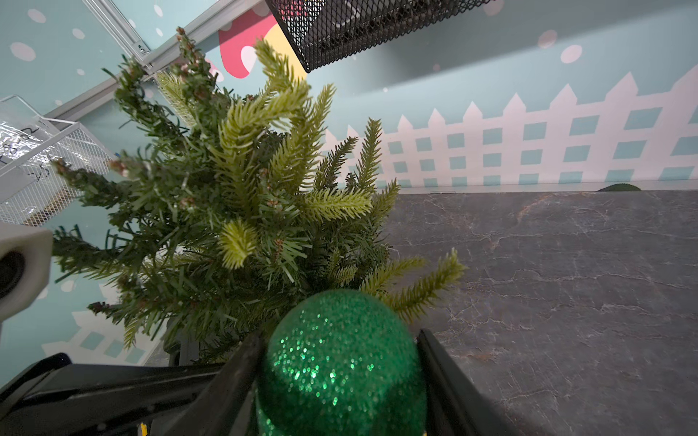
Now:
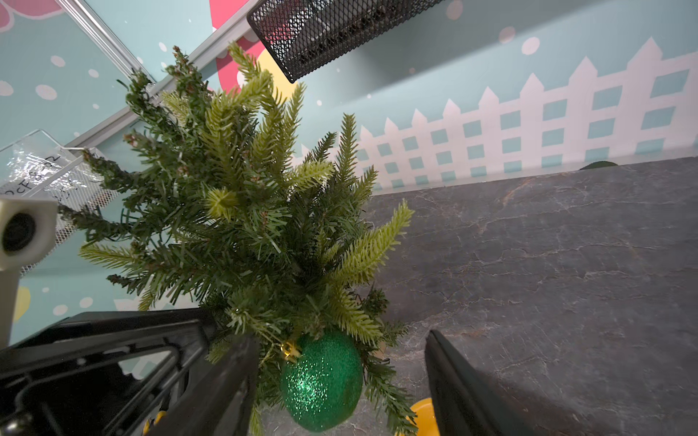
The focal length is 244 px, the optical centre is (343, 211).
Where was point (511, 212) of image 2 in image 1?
[525, 229]
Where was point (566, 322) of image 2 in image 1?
[580, 356]
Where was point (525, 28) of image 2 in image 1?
[568, 33]
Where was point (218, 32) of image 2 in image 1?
[223, 2]
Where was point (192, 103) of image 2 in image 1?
[202, 112]
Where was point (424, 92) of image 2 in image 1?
[446, 92]
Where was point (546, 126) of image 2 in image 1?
[571, 141]
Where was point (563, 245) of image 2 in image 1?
[579, 272]
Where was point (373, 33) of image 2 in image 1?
[410, 27]
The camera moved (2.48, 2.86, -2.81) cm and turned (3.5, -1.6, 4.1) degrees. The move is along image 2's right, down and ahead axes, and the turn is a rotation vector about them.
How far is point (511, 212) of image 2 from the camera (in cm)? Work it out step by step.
In image 1: (525, 229)
Lens distortion: small
Corrected for the turn = (525, 229) rotated by (-3.5, 1.6, -4.1) degrees = (538, 231)
Disparity in x = 538 − 511 = 27 px
Pixels from centre = 538 − 343 = 195 px
Depth = (focal length × move right − pixels from centre × move ahead) / disparity = (244 × 2.48 − 195 × (-2.81)) / 27 = (605.12 − (-547.95)) / 27 = 1153.07 / 27 = 42.7 cm
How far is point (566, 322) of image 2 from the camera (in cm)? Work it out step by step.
In image 1: (580, 356)
Lens distortion: small, but non-square pixels can throw off triangulation
Estimated depth ≈ 29.4 cm
